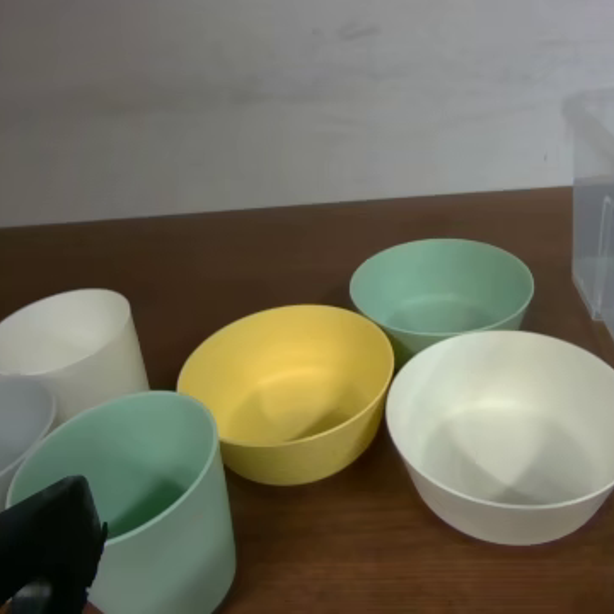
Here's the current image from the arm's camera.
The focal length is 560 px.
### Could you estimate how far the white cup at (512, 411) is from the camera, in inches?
The depth is 12.5in.

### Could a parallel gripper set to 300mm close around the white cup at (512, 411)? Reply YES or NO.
YES

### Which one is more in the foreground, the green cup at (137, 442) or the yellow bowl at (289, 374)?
The green cup, I think.

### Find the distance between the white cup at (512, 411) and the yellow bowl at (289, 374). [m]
Best guess: 0.143m.

